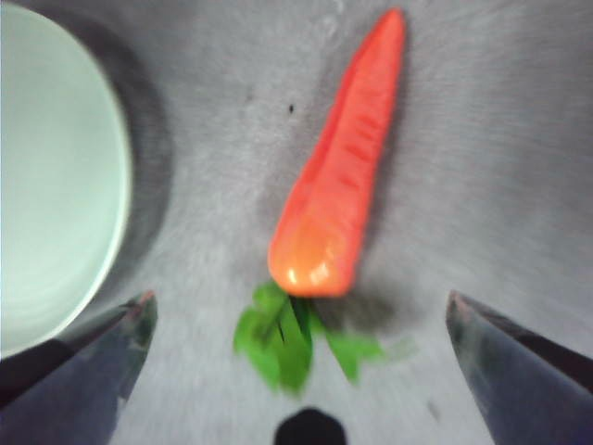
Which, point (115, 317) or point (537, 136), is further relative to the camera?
point (537, 136)

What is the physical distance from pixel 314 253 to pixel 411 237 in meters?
0.055

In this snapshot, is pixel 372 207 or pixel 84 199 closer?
pixel 372 207

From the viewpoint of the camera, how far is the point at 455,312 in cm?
12.8

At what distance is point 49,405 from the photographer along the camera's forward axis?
0.082 m

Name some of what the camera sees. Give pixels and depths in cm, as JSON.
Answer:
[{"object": "carrot", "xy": [339, 175], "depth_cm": 18.9}]

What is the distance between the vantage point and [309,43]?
8.72 inches

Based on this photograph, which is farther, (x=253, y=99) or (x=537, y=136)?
(x=253, y=99)

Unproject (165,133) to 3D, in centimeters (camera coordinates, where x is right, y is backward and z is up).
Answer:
(-7.9, -23.8, 5.0)

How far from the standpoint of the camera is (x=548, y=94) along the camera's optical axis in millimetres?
196

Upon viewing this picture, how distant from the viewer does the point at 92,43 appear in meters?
0.249

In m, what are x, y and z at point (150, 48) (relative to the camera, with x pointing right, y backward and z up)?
(-0.088, -0.241, 0.099)

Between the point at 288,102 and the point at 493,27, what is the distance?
0.347 ft

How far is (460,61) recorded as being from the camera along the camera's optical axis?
20.5 centimetres

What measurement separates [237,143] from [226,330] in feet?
0.338

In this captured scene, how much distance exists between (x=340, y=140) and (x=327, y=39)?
0.064 metres

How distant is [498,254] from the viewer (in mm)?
200

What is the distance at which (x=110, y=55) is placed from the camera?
0.246 metres
